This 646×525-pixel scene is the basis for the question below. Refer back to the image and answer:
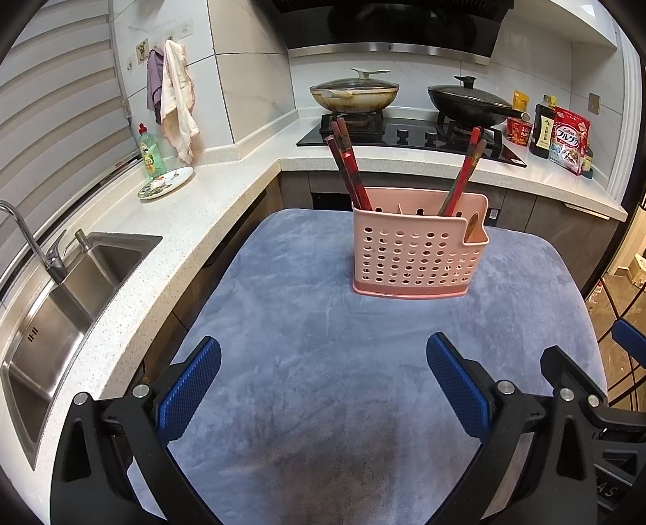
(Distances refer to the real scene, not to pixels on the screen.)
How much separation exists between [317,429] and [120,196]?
96.2cm

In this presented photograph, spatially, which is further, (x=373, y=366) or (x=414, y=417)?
(x=373, y=366)

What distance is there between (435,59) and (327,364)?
1.22m

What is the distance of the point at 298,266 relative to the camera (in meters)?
0.43

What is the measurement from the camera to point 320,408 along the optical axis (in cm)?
25.7

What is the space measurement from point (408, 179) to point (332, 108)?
0.38 m

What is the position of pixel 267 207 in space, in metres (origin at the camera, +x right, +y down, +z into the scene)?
(-0.153, -0.151, 0.675)

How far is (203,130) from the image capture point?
660mm

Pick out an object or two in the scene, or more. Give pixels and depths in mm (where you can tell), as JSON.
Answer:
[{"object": "plate", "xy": [167, 182], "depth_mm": 666}, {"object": "grey-blue cloth", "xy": [362, 344], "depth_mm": 315}, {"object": "pink perforated utensil holder", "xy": [415, 250], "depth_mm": 298}, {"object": "steel sink", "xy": [62, 307]}]

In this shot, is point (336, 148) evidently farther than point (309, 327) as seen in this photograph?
No

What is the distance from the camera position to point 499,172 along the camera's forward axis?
540mm

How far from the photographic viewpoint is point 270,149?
2.485ft

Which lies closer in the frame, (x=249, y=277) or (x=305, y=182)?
(x=249, y=277)

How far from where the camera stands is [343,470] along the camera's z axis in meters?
0.20

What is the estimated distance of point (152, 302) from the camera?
0.32 metres

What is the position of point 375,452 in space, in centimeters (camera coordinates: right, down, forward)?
(5.7, 20.5, 21.2)

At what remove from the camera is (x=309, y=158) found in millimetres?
662

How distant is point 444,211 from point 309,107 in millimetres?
1067
